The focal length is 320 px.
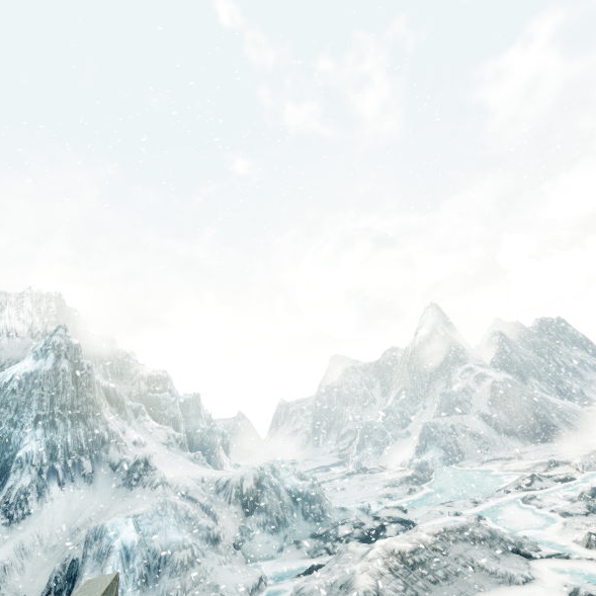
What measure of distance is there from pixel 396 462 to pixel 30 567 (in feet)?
153

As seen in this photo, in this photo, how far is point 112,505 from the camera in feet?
69.4

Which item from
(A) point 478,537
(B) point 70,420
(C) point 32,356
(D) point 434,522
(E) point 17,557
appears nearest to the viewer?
(A) point 478,537

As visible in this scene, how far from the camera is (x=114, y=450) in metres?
26.2

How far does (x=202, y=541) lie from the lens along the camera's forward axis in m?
18.5

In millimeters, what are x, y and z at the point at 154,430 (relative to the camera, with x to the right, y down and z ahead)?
(-15510, 14487, 35328)

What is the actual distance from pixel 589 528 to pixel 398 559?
10.3m

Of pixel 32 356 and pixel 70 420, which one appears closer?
pixel 70 420

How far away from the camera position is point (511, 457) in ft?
126

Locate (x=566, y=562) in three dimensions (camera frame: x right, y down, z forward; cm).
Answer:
(1149, 1134, 1351)

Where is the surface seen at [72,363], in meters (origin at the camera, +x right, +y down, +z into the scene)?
(-19.30, 5.74, 28.15)

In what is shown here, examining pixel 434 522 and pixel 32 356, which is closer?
pixel 434 522

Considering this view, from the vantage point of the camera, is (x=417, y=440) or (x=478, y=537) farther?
(x=417, y=440)

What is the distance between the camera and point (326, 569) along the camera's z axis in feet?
54.7

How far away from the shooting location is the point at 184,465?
30.2 m

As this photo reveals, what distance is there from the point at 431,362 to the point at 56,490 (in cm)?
7047

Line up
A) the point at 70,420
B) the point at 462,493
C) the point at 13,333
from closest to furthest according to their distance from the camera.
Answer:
the point at 70,420, the point at 462,493, the point at 13,333

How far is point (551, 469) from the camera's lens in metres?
30.0

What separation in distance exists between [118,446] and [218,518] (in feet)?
35.7

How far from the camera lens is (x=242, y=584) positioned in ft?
52.1

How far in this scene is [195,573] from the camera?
1556cm

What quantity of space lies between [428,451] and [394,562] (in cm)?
3809

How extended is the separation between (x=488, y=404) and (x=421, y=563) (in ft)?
155
